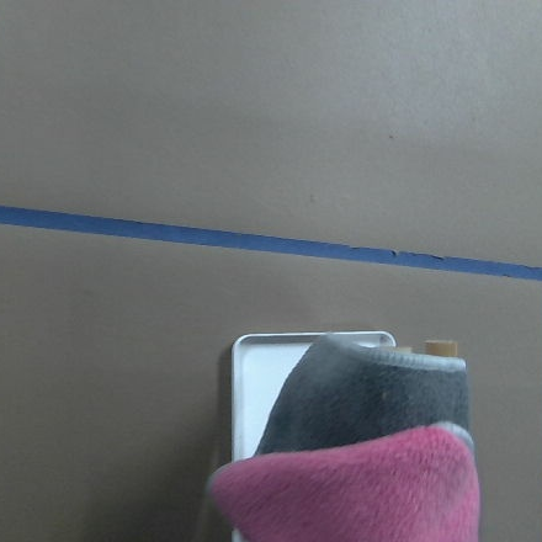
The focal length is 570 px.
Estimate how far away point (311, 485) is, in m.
0.221
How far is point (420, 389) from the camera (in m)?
0.226
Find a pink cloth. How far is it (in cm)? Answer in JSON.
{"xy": [361, 492], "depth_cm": 21.2}
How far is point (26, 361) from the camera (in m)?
0.317
